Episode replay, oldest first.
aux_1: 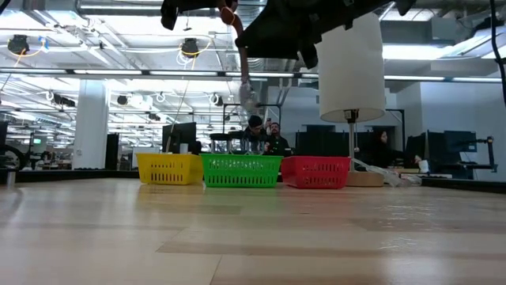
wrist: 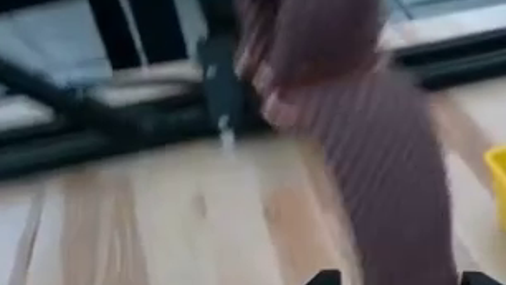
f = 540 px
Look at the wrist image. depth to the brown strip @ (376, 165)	10 centimetres.
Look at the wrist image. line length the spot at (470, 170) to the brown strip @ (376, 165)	37 centimetres.
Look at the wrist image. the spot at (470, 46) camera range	58 centimetres.
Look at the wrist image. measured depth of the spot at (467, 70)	54 centimetres.
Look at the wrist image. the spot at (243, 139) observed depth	52 centimetres.
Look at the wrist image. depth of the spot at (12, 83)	49 centimetres.
